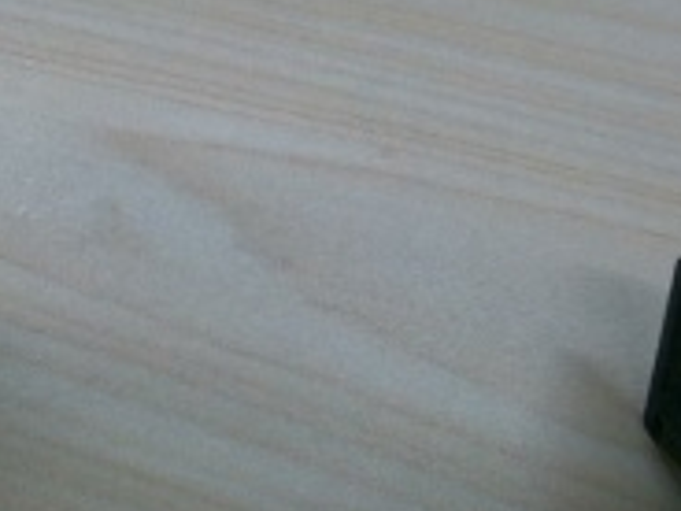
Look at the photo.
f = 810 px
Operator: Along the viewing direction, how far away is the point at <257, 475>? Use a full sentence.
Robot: From where the picture was taken, the point at <257, 475> is about 9 cm away.
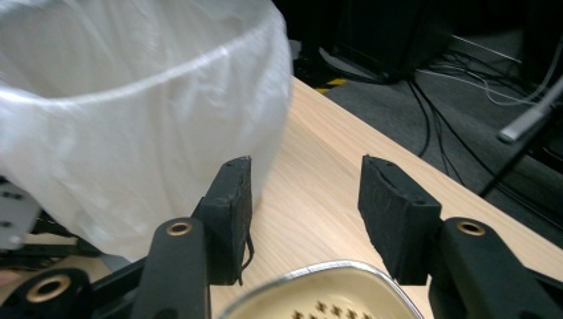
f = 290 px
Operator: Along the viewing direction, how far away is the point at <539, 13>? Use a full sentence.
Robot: From where the picture was taken, the point at <539, 13> is about 155 cm away.
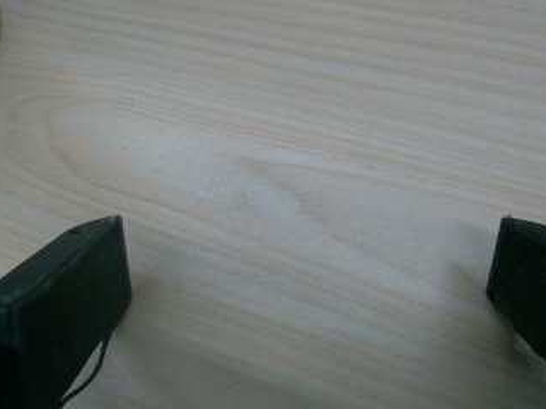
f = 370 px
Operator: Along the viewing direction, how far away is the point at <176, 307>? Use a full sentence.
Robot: From where the picture was taken, the point at <176, 307> is about 10 cm away.
